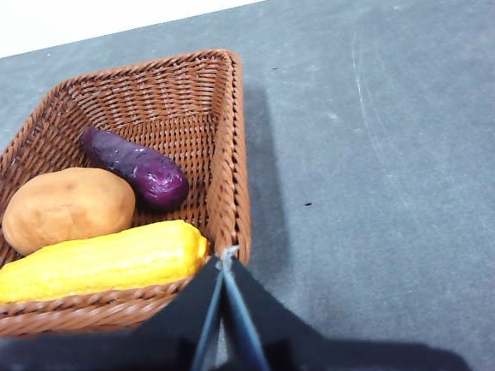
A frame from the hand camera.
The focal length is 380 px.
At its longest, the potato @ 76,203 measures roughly 8 cm.
